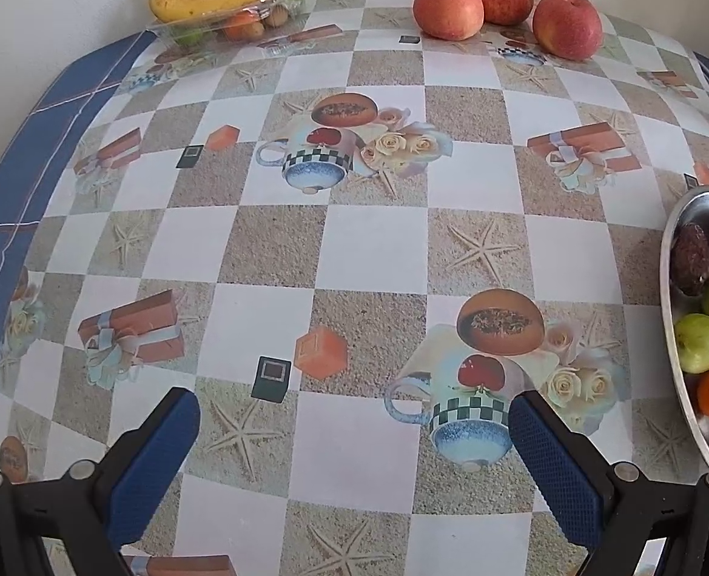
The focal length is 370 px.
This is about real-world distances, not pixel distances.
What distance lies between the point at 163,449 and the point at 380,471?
0.120 m

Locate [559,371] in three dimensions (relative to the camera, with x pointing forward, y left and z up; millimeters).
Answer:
(180, -113, -46)

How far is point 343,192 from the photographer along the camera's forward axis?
0.240 meters

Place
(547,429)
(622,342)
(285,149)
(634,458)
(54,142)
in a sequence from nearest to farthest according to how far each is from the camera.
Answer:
1. (547,429)
2. (634,458)
3. (622,342)
4. (285,149)
5. (54,142)

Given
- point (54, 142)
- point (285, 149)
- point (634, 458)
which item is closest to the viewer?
point (634, 458)

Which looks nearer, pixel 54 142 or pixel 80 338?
pixel 80 338

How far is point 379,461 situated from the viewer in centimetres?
17.3

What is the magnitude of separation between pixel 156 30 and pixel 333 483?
1.550 feet

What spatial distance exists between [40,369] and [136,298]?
0.115 m

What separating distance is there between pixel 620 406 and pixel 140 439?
226 millimetres

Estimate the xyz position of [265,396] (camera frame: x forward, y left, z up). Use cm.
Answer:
(19.2, 4.8, -5.9)

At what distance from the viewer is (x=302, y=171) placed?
0.819 ft

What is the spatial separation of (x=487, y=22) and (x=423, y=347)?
14.42 inches

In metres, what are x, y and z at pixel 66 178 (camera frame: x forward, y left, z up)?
(0.291, 0.301, 0.113)

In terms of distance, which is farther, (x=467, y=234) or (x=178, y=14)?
(x=178, y=14)

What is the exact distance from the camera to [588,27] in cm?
23.4

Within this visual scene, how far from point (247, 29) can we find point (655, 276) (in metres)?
0.438

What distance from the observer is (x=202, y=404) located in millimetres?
194

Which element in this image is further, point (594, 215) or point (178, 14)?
point (178, 14)

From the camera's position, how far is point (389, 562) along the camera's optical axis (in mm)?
150

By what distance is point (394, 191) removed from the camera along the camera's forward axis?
236 millimetres

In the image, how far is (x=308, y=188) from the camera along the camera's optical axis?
9.62 inches

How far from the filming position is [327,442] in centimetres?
17.9
